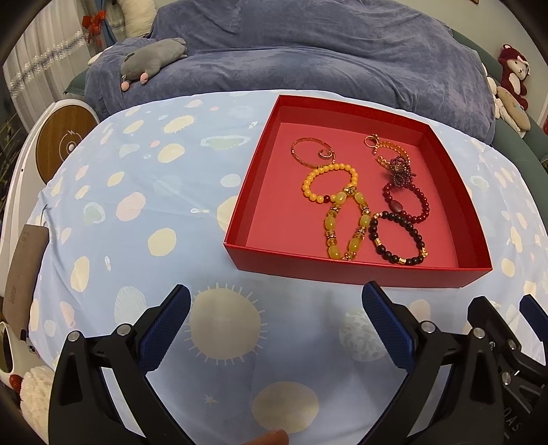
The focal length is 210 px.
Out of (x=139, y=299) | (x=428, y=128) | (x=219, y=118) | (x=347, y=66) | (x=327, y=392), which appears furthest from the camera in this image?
(x=347, y=66)

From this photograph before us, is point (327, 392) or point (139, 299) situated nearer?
point (327, 392)

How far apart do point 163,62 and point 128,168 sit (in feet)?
3.09

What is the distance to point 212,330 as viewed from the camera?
150 mm

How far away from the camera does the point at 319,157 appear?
0.838 feet

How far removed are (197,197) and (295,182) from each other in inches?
4.36

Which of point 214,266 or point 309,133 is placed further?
point 309,133

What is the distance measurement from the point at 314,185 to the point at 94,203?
0.32 meters

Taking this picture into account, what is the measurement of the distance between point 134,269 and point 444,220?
14.12 inches

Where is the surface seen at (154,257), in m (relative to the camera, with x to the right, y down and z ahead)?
(-0.120, 0.035, 0.185)

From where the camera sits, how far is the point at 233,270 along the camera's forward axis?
17.9 centimetres

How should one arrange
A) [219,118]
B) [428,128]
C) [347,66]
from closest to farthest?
[428,128], [219,118], [347,66]

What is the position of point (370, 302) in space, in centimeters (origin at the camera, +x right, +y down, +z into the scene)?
(4.9, 4.1, 9.4)

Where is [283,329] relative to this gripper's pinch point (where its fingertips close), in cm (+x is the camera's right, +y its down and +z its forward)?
(0.7, 5.0, 2.0)

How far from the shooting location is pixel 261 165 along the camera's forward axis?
217 mm

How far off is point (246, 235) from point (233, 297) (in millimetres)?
57

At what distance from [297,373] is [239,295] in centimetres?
8.1

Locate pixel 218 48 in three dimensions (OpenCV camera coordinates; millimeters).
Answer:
(-338, -1052, 916)

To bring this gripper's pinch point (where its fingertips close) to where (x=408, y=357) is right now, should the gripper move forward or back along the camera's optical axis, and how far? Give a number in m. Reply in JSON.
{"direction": "back", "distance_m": 0.079}

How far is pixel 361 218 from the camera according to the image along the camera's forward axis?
0.648 ft

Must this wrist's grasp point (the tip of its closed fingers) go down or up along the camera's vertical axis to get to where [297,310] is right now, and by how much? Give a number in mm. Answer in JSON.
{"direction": "down", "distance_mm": 36}

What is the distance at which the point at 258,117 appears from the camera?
320mm

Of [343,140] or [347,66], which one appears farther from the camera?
[347,66]

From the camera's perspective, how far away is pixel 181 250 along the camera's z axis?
19.0 cm

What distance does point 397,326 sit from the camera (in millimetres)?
65

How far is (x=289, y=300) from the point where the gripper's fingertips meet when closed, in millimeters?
46

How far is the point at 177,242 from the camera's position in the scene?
0.20m
